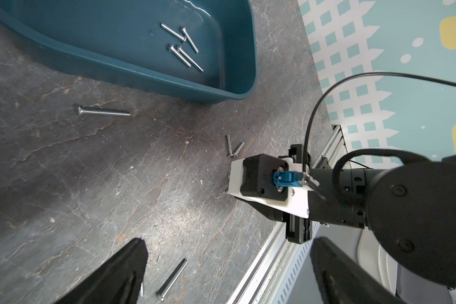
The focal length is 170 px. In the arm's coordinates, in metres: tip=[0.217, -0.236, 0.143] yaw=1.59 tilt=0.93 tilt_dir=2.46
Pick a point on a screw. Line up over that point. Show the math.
Screw: at (176, 279)
Where the gripper would land: (150, 217)
Offset right in the picture ≈ 0.032 m
Offset up in the picture ≈ -0.066 m
Picture right, in the arm's axes = (cos(yaw), sin(yaw)) = (cos(1.59), sin(1.59)) = (-0.019, 1.000)
Picture up, in the arm's axes = (-sin(yaw), cos(yaw)) = (-1.000, -0.019)
Move = offset right × picture right + offset up × picture up = 0.032 × (-0.019, 1.000) + (-0.066) × (-1.000, -0.019) = (0.065, 0.033) m
Goal = tip + move = (0.217, -0.236) + (0.065, 0.033) = (0.282, -0.203) m
Length of the move = √(0.065² + 0.033²) = 0.073 m
Already lined up (within 0.02 m)? 0.073 ≥ 0.02, so no
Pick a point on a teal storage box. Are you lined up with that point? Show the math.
Teal storage box: at (88, 32)
Where the gripper would land: (150, 217)
Offset right in the picture ≈ -0.073 m
Offset up in the picture ≈ 0.168 m
Picture right, in the arm's axes = (cos(yaw), sin(yaw)) = (cos(1.59), sin(1.59)) = (-0.019, 1.000)
Picture up, in the arm's axes = (-sin(yaw), cos(yaw)) = (-1.000, -0.019)
Move = offset right × picture right + offset up × picture up = -0.073 × (-0.019, 1.000) + 0.168 × (-1.000, -0.019) = (-0.167, -0.076) m
Goal = tip + move = (0.217, -0.236) + (-0.167, -0.076) = (0.050, -0.312) m
Length of the move = √((-0.167)² + (-0.076)²) = 0.183 m
Lined up (within 0.02 m)? 0.183 ≥ 0.02, so no
